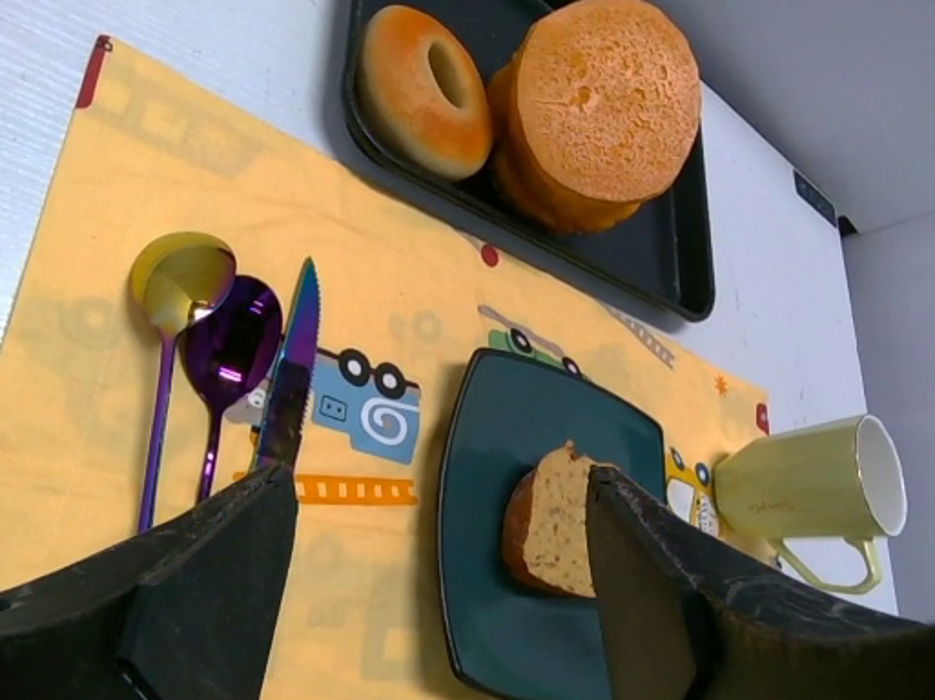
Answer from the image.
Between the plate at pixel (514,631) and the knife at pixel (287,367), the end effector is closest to the knife.
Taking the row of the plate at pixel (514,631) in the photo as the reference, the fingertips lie above it.
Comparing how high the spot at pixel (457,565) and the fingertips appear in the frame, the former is lower.
